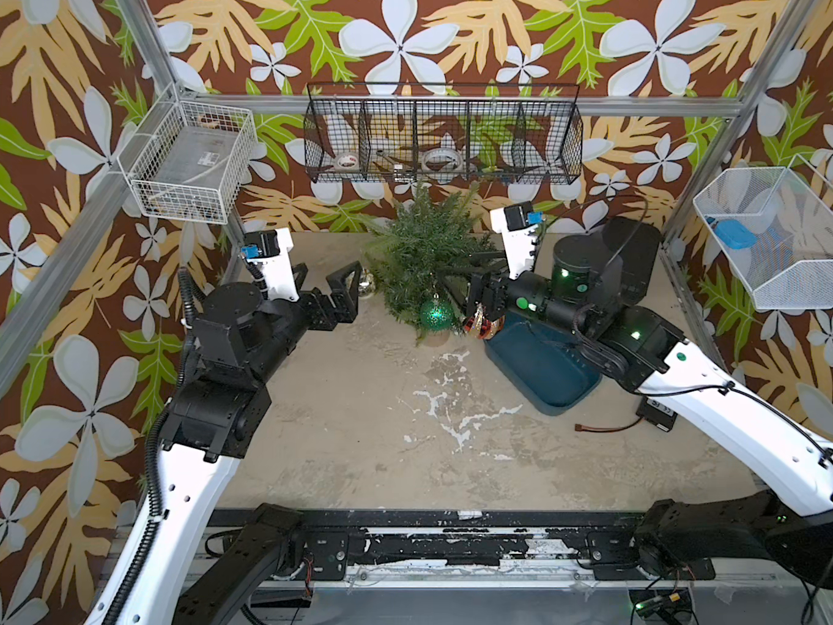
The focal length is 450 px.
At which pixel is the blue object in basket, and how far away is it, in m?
(734, 233), 0.877 m
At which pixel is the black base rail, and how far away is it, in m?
(334, 545), 0.764 m
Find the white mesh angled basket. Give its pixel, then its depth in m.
(811, 247), 0.795 m
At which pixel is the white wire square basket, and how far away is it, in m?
(191, 160), 0.875 m
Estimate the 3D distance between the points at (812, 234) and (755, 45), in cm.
39.2
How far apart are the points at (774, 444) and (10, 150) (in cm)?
93.9
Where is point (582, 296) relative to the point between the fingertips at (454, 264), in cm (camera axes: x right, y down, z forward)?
13.2, 4.1, -15.3
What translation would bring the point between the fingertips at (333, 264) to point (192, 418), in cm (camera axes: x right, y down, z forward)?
-9.5, 16.1, -20.1
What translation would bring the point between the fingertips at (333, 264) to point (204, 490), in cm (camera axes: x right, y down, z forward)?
-7.0, 22.0, -22.7
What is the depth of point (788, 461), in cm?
41.2
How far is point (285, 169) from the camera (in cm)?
110.3
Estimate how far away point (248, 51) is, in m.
0.885
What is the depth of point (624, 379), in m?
0.493
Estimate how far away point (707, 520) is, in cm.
56.8
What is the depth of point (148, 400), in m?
0.874
